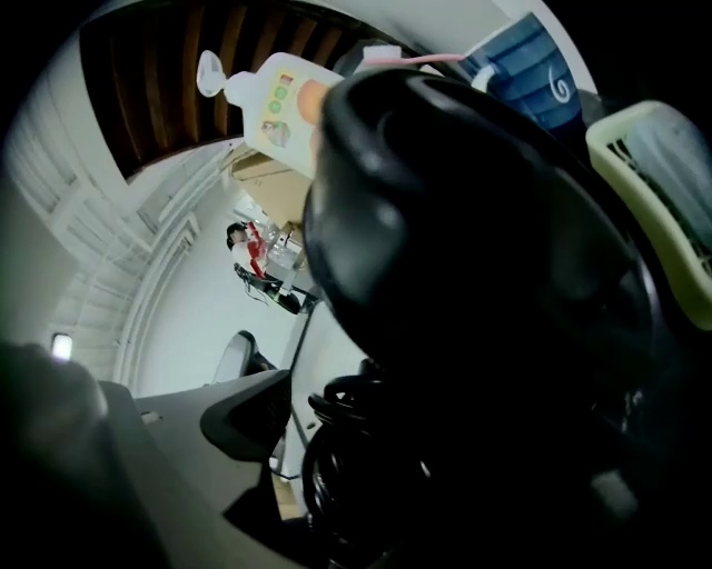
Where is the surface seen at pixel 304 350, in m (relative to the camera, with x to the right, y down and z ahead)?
(-0.166, 0.210, 0.515)

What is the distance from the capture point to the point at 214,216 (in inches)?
82.61

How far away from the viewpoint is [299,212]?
32.6cm

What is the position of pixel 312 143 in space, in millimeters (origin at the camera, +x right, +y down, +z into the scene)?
(-37, -124, 118)

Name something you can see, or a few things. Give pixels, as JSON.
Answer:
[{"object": "hair dryer", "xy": [467, 278]}]

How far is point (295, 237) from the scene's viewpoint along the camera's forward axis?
1.181 ft

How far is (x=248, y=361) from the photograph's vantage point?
16.5cm

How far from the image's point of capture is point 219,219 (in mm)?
2141

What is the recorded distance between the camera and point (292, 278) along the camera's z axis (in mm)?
339

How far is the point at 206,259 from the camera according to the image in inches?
78.11

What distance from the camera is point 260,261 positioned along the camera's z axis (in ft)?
1.845
